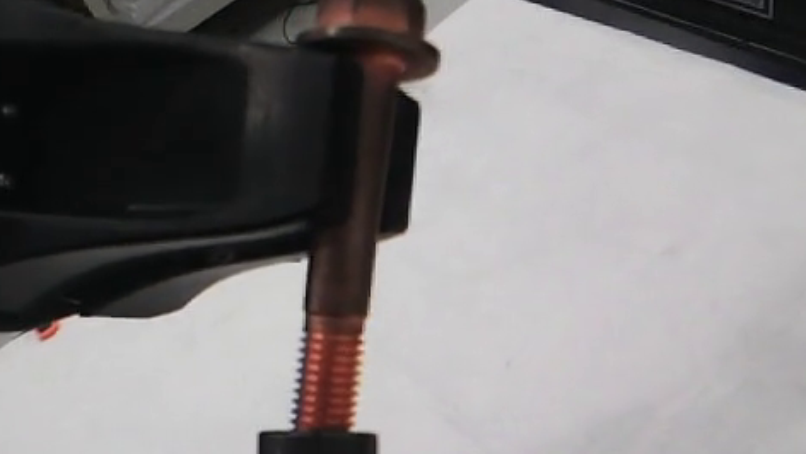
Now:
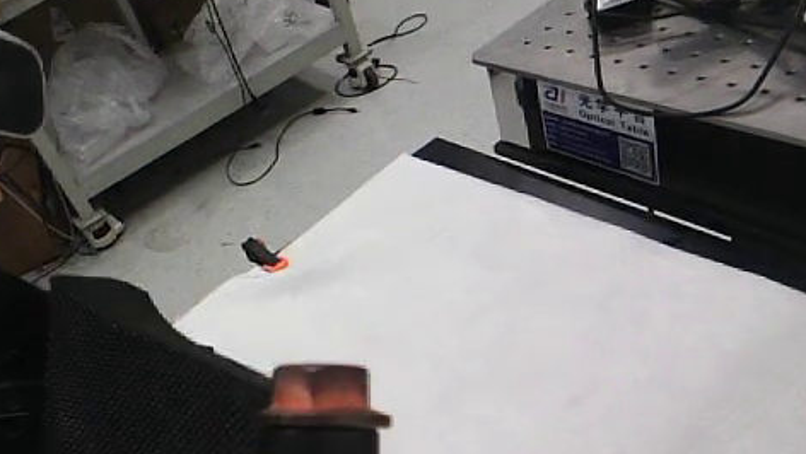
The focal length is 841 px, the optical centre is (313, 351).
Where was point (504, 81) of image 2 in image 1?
out of view
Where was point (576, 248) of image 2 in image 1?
[676, 87]
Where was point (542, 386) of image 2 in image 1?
[632, 237]
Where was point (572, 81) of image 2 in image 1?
out of view
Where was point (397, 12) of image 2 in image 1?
out of view
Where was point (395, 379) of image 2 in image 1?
[470, 231]
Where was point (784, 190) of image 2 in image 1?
out of view
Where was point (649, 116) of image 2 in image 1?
out of view
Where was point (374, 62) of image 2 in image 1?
out of view
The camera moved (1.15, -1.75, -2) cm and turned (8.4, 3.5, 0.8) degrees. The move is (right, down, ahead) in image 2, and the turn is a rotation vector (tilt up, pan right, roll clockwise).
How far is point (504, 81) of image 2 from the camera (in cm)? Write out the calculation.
Same point in image 1: out of view, so can't triangulate
Depth by eye ~ 75.9 cm
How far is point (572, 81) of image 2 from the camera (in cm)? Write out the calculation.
Same point in image 1: out of view, so can't triangulate
Depth by eye ~ 68.2 cm
